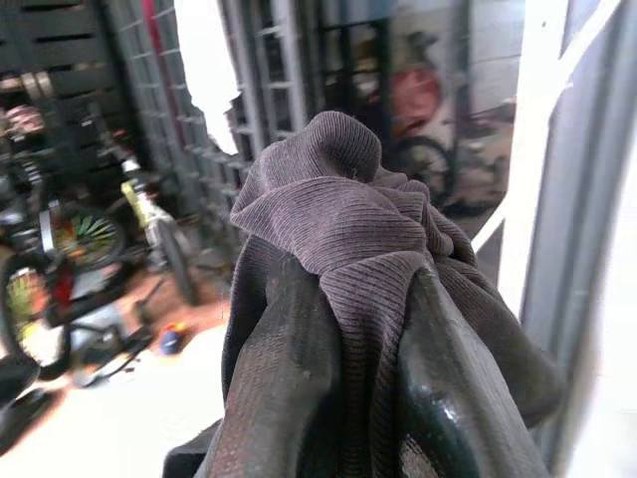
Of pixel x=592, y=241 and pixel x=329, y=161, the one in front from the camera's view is pixel x=329, y=161.
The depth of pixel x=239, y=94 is 1092 mm.
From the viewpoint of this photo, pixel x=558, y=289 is 580 mm away.
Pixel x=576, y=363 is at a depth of 612 mm.
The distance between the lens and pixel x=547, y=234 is 562 mm.
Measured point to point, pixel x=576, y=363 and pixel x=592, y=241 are 207 mm apart.
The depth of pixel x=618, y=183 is 482 mm.
